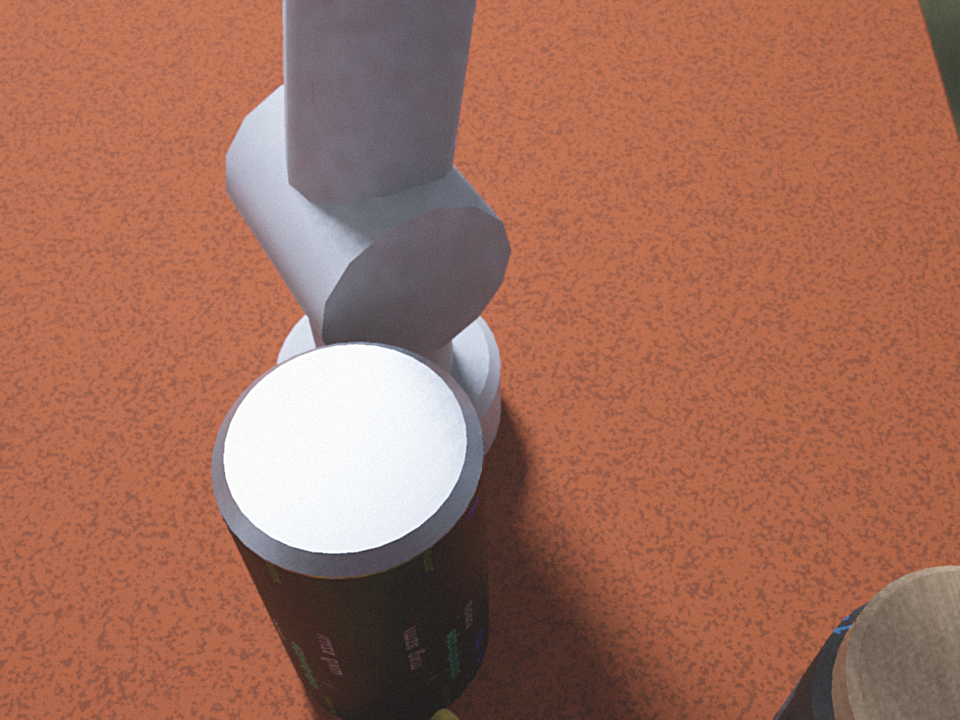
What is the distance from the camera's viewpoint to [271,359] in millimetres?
415

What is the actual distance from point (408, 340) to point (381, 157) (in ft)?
0.208

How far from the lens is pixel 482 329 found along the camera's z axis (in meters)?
0.379

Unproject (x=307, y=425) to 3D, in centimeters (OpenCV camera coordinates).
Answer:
(-4.2, 1.6, 25.2)

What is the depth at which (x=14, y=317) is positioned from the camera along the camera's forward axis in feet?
1.412

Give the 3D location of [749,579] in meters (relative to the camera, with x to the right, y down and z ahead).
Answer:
(0.093, 0.075, 0.357)

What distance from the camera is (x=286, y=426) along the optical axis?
0.252m

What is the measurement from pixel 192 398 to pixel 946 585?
28.3cm

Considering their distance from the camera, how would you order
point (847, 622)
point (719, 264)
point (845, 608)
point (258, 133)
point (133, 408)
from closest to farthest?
1. point (847, 622)
2. point (258, 133)
3. point (845, 608)
4. point (133, 408)
5. point (719, 264)

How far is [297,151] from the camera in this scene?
276 mm

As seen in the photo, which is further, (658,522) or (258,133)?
(658,522)

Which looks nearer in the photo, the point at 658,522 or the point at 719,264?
the point at 658,522

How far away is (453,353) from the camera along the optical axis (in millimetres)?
372

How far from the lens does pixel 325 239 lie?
27.7 centimetres

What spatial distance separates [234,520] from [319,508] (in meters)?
0.020

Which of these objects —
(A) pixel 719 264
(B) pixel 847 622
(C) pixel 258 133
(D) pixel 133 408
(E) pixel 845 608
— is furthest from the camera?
(A) pixel 719 264

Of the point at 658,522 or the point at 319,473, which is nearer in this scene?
the point at 319,473

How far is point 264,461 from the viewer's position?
24.6 centimetres

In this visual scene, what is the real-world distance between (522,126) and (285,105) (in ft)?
0.761

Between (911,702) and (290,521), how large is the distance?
0.444ft

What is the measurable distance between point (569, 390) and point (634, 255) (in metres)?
0.076

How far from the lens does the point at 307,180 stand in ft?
0.912

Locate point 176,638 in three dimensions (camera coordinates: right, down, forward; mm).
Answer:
(-102, 93, 348)
